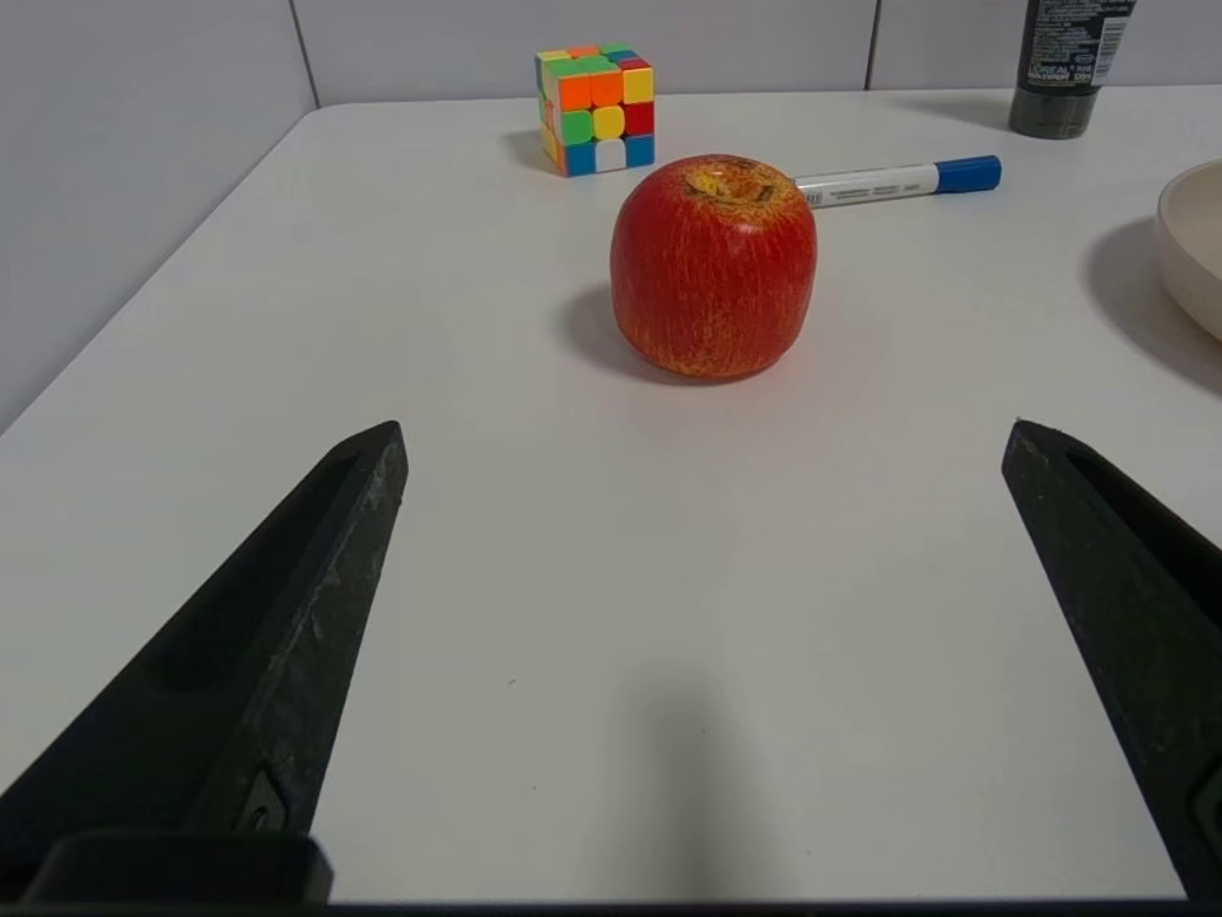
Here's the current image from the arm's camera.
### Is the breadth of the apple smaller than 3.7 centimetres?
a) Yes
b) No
b

